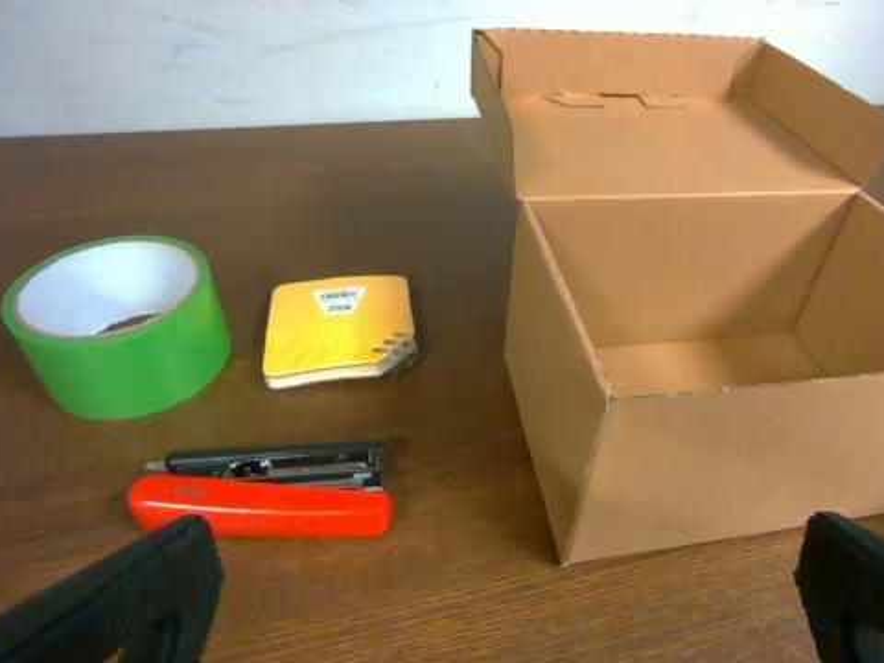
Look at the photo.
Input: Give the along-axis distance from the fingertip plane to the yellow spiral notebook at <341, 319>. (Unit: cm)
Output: Roughly 23.2 centimetres ahead of the tips.
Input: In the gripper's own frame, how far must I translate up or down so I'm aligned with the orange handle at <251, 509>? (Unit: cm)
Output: The up/down move of the end effector in its own frame that lines it up with the orange handle at <251, 509> is 9.6 centimetres down.
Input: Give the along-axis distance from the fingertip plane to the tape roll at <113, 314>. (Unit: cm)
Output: Roughly 23.5 centimetres ahead of the tips.
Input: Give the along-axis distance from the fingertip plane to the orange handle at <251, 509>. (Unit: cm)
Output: Roughly 11.1 centimetres ahead of the tips.
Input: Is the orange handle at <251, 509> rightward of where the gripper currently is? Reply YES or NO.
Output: NO
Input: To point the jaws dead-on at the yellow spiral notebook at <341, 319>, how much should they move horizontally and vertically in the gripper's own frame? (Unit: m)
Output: Move 0.098 metres to the left and 0.068 metres down.
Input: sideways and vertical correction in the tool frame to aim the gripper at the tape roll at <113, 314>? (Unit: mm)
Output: The alignment correction needed for the tape roll at <113, 314> in the gripper's own frame is 228 millimetres to the left and 66 millimetres down.
